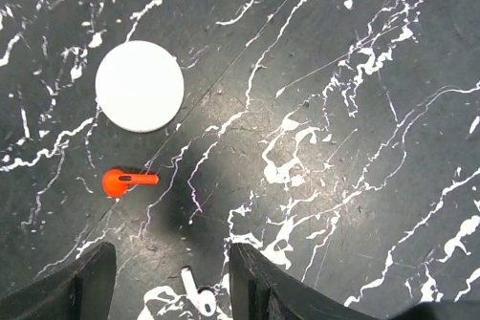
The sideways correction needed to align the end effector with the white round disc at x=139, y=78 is 1.9 cm left.
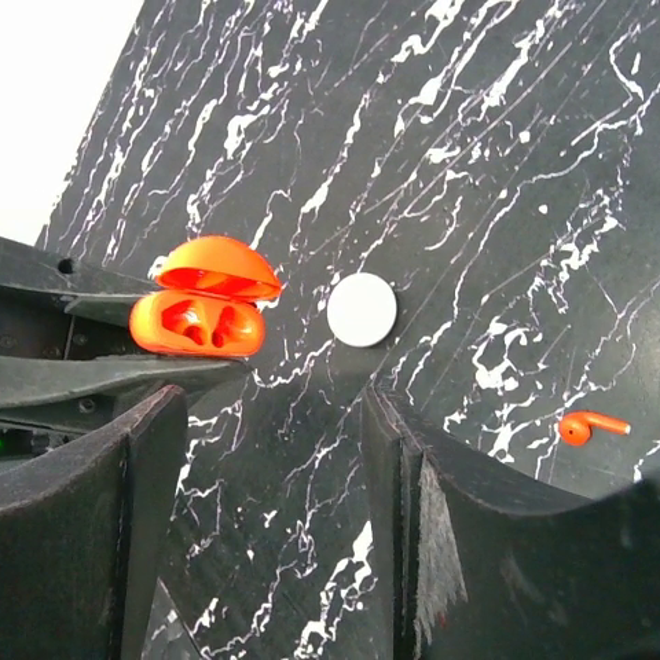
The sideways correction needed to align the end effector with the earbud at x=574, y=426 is 15.0 cm right.
